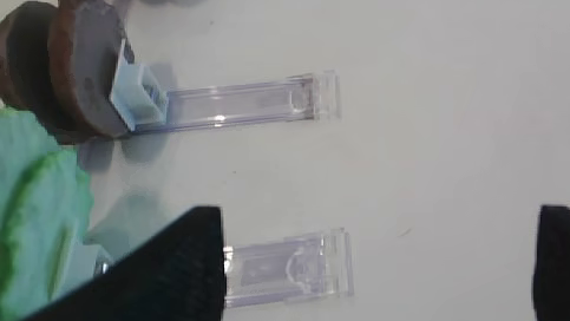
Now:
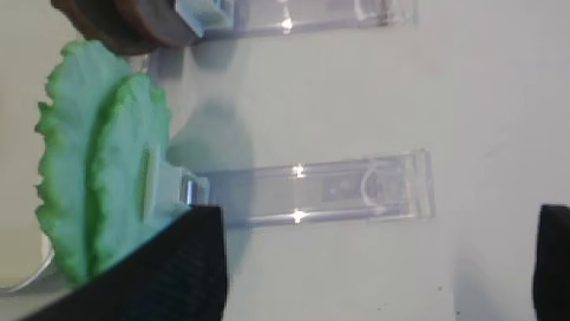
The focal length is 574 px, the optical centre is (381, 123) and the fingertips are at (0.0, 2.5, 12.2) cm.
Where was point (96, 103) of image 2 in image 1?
[22, 165]
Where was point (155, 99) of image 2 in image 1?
[79, 179]
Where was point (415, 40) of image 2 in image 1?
[338, 132]
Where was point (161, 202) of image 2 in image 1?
[72, 278]
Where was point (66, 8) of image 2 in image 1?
[3, 90]
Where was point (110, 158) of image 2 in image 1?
[28, 216]
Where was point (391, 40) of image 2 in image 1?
[316, 132]
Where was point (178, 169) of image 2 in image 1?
[95, 247]
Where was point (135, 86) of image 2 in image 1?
[62, 160]
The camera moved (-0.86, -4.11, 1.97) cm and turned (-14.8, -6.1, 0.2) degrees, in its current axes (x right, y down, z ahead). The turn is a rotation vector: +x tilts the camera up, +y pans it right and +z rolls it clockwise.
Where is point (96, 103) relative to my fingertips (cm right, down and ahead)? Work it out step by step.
In image 1: (22, 165)
Lens distortion: small
Corrected for the turn = (22, 165) rotated by (14.8, 6.1, -0.2) degrees = (98, 18)
Disparity in y = 18 − 103 = -85 px
Pixels from centre = 18 − 123 = -105 px
Depth = (focal length × move down − pixels from centre × move ahead) / disparity = (574 × (-4.11) − (-105) × 1.97) / (-85) = (-2359.14 − (-206.85)) / (-85) = -2152.29 / (-85) = 25.3 cm
Right of the camera ≈ -12.4 cm
Down from the camera ≈ -0.9 cm
From the fingertips = (right, down, depth) − fingertips = (-12.4, -0.9, 25.3) − (0.0, 2.5, 12.2) = (-12.4, -3.4, 13.1) cm
Between the fingers? no
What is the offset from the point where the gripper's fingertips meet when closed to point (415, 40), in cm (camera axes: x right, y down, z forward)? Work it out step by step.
In image 1: (338, 132)
Lens distortion: small
Corrected for the turn = (338, 132) rotated by (14.8, 6.1, -0.2) degrees = (399, -19)
Disparity in y = -19 − 40 = -59 px
Pixels from centre = -19 − 123 = -142 px
Depth = (focal length × move down − pixels from centre × move ahead) / disparity = (574 × (-4.11) − (-142) × 1.97) / (-59) = (-2359.14 − (-279.74)) / (-59) = -2079.4 / (-59) = 35.2 cm
Right of the camera = (x − centre x) × depth / focal length = (415 − 381) × 35.2 / 574 = 2.1 cm
Down from the camera = (y − centre y) × depth / focal length = (40 − 123) × 35.2 / 574 = -5.1 cm
From the fingertips = (right, down, depth) − fingertips = (2.1, -5.1, 35.2) − (0.0, 2.5, 12.2) = (2.1, -7.6, 23.0) cm
Between the fingers? no
